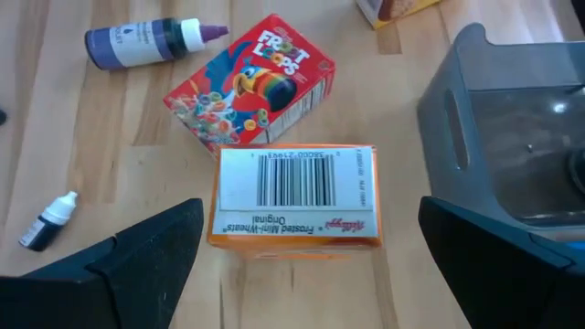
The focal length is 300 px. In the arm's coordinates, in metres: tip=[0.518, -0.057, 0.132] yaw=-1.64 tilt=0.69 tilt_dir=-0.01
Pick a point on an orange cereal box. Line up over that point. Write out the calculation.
Orange cereal box: at (297, 196)
Spot straight below the gripper: (318, 217)
Error right in the picture ≈ -0.009 m
Error up in the picture ≈ 0.007 m
Picture right, in the arm's axes = (cos(yaw), sin(yaw)) = (cos(-1.64), sin(-1.64)) = (-0.069, -0.998)
Picture up, in the arm's axes = (-sin(yaw), cos(yaw)) = (0.998, -0.069)
Move = error right × picture right + error up × picture up = -0.009 × (-0.069, -0.998) + 0.007 × (0.998, -0.069) = (0.008, 0.008) m
New position = tip + move = (0.518, -0.057) + (0.008, 0.008) = (0.526, -0.049) m
Length of the move = √(0.008² + 0.008²) = 0.011 m
Lined up to begin with (within 0.02 m)? 0.011 < 0.02, so yes
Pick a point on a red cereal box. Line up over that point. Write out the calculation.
Red cereal box: at (251, 82)
Spot straight below the gripper: (318, 217)
Error right in the picture ≈ -0.045 m
Error up in the picture ≈ 0.114 m
Picture right, in the arm's axes = (cos(yaw), sin(yaw)) = (cos(-1.64), sin(-1.64)) = (-0.069, -0.998)
Picture up, in the arm's axes = (-sin(yaw), cos(yaw)) = (0.998, -0.069)
Move = error right × picture right + error up × picture up = -0.045 × (-0.069, -0.998) + 0.114 × (0.998, -0.069) = (0.117, 0.037) m
New position = tip + move = (0.518, -0.057) + (0.117, 0.037) = (0.635, -0.020) m
Length of the move = √(0.117² + 0.037²) = 0.123 m
Lined up to begin with (within 0.02 m)? 0.123 ≥ 0.02, so no
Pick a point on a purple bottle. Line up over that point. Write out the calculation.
Purple bottle: at (151, 41)
Spot straight below the gripper: (318, 217)
Error right in the picture ≈ -0.134 m
Error up in the picture ≈ 0.160 m
Picture right, in the arm's axes = (cos(yaw), sin(yaw)) = (cos(-1.64), sin(-1.64)) = (-0.069, -0.998)
Picture up, in the arm's axes = (-sin(yaw), cos(yaw)) = (0.998, -0.069)
Move = error right × picture right + error up × picture up = -0.134 × (-0.069, -0.998) + 0.160 × (0.998, -0.069) = (0.169, 0.123) m
New position = tip + move = (0.518, -0.057) + (0.169, 0.123) = (0.687, 0.066) m
Length of the move = √(0.169² + 0.123²) = 0.209 m
Lined up to begin with (within 0.02 m)? 0.209 ≥ 0.02, so no
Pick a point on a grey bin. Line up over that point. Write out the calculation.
Grey bin: at (512, 138)
Spot straight below the gripper: (318, 217)
Error right in the picture ≈ 0.176 m
Error up in the picture ≈ 0.087 m
Picture right, in the arm's axes = (cos(yaw), sin(yaw)) = (cos(-1.64), sin(-1.64)) = (-0.069, -0.998)
Picture up, in the arm's axes = (-sin(yaw), cos(yaw)) = (0.998, -0.069)
Move = error right × picture right + error up × picture up = 0.176 × (-0.069, -0.998) + 0.087 × (0.998, -0.069) = (0.075, -0.182) m
New position = tip + move = (0.518, -0.057) + (0.075, -0.182) = (0.593, -0.239) m
Length of the move = √(0.075² + (-0.182)²) = 0.197 m
Lined up to begin with (within 0.02 m)? 0.197 ≥ 0.02, so no
